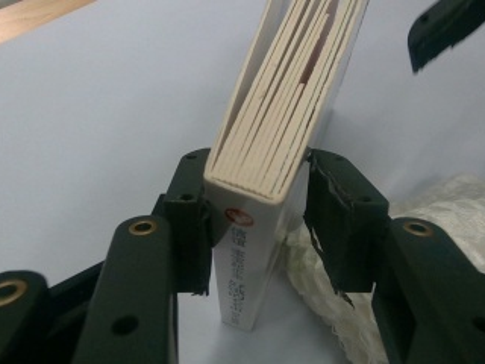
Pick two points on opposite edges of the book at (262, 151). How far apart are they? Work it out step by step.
Physical span ≈ 2.2 cm
Edge pixels: (217, 137), (303, 164)
Apparent span = √((303 - 217)² + (164 - 137)²) = 90 px
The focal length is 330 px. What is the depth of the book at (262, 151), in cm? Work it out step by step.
Depth = focal length · physical span / apparent span = 330 · 2.2 / 90 = 8.1 cm
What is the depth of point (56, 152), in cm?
22.8
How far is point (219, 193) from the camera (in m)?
0.078
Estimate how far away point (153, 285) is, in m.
0.059
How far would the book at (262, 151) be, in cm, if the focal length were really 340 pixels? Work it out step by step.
Depth = focal length · physical span / apparent span = 340 · 2.2 / 90 = 8.3 cm
